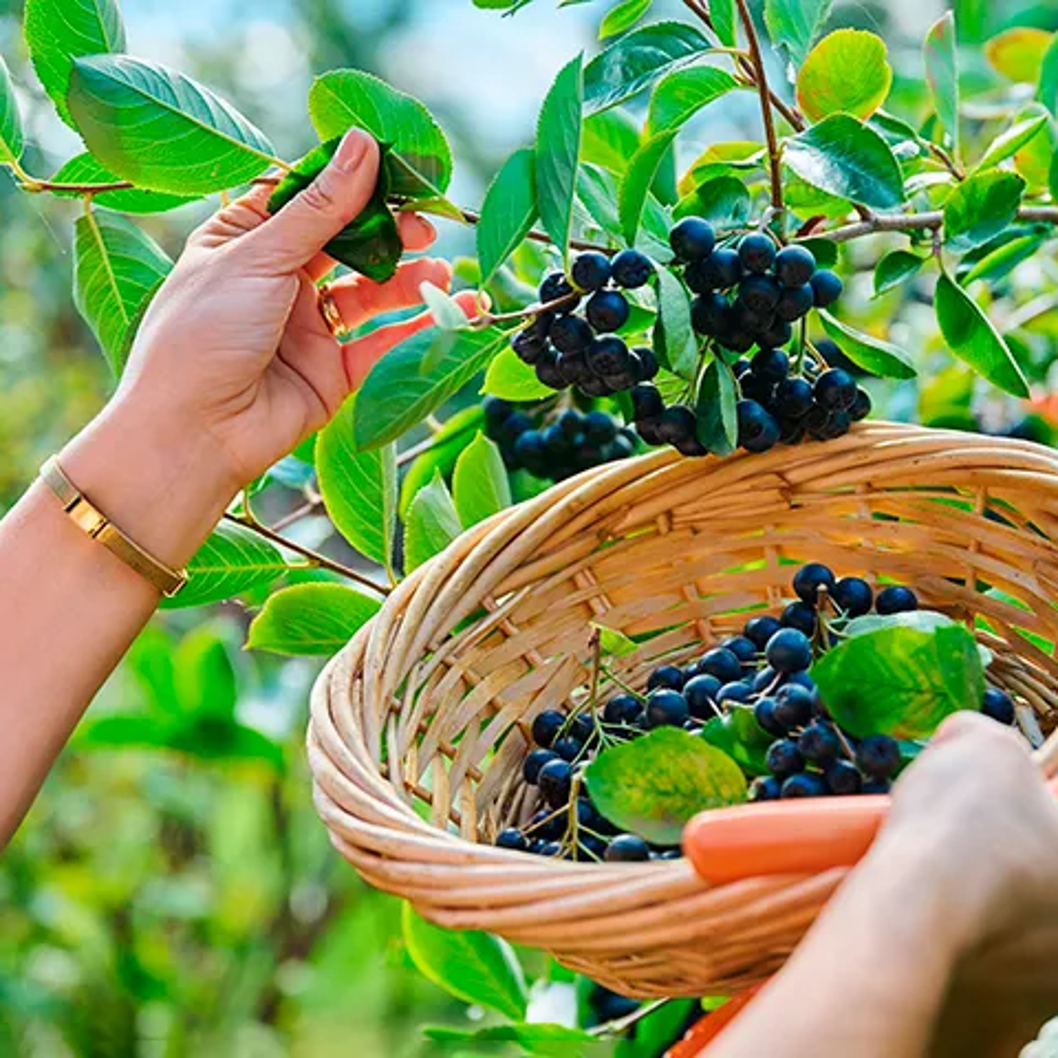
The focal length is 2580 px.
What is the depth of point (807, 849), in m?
0.758
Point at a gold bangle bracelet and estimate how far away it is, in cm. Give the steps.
Location: (109, 532)
Endpoints: (40, 470), (177, 591)
Apparent size = sqrt((177 - 40)**2 + (591 - 470)**2) = 183 px
True size ~ 6.9 cm
Depth = focal length * true size / apparent size = 2580 * 6.9 / 183 = 97.3 cm
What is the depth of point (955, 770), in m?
0.744
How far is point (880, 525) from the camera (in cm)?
97.7
